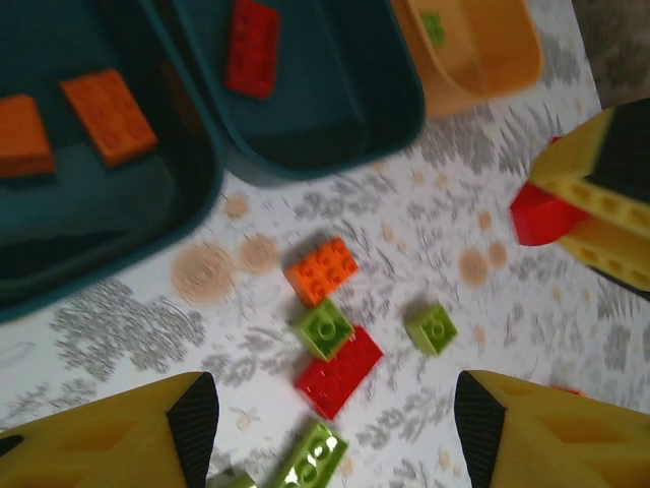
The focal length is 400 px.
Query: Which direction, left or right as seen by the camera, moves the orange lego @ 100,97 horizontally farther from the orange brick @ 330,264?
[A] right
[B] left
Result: [B]
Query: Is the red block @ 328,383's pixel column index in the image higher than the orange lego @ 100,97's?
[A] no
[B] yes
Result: [B]
